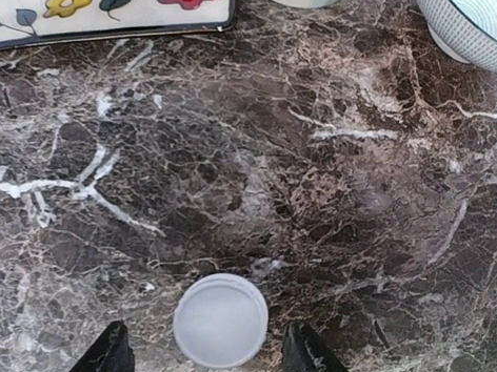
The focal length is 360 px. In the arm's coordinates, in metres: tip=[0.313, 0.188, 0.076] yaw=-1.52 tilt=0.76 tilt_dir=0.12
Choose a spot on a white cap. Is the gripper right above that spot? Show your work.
White cap: at (221, 314)
Where the gripper would land: (211, 335)
Gap right in the picture ≈ 0.003 m
Gap up in the picture ≈ 0.007 m
Picture right, in the arm's axes = (cos(yaw), sin(yaw)) = (cos(-1.52), sin(-1.52)) = (0.051, -0.999)
Picture up, in the arm's axes = (-sin(yaw), cos(yaw)) = (0.999, 0.051)
Move = gap right * picture right + gap up * picture up = 0.003 * (0.051, -0.999) + 0.007 * (0.999, 0.051) = (0.007, -0.003) m
Target = tip + move = (0.313, 0.188) + (0.007, -0.003) = (0.320, 0.185) m
Distance to move = sqrt(0.007^2 + (-0.003)^2) = 0.008 m
Lined up (within 0.02 m)? 0.008 < 0.02, so yes
